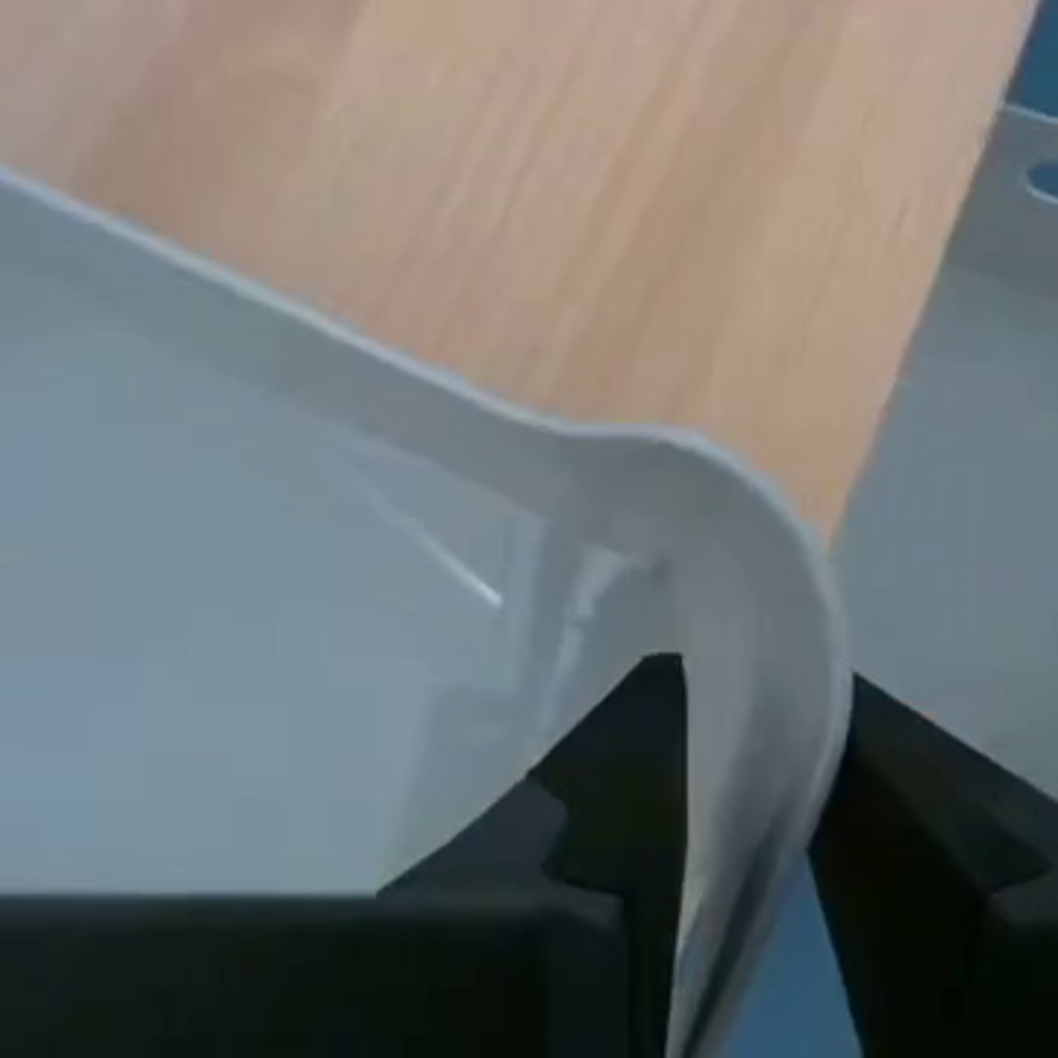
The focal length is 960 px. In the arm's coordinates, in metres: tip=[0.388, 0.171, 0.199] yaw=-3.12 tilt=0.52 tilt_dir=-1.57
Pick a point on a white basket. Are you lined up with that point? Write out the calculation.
White basket: pixel (160, 677)
Where the gripper would land: (753, 705)
Offset right in the picture ~ -0.097 m
Offset up in the picture ~ 0.005 m
Picture right, in the arm's axes = (cos(yaw), sin(yaw)) = (cos(-3.12), sin(-3.12)) = (-1.000, -0.022)
Picture up, in the arm's axes = (-sin(yaw), cos(yaw)) = (0.022, -1.000)
Move = offset right * picture right + offset up * picture up = -0.097 * (-1.000, -0.022) + 0.005 * (0.022, -1.000) = (0.097, -0.003) m
Target = tip + move = (0.388, 0.171) + (0.097, -0.003) = (0.485, 0.168) m
Distance to move = sqrt(0.097**2 + (-0.003)**2) = 0.097 m
Lined up (within 0.02 m)? 0.097 >= 0.02, so no
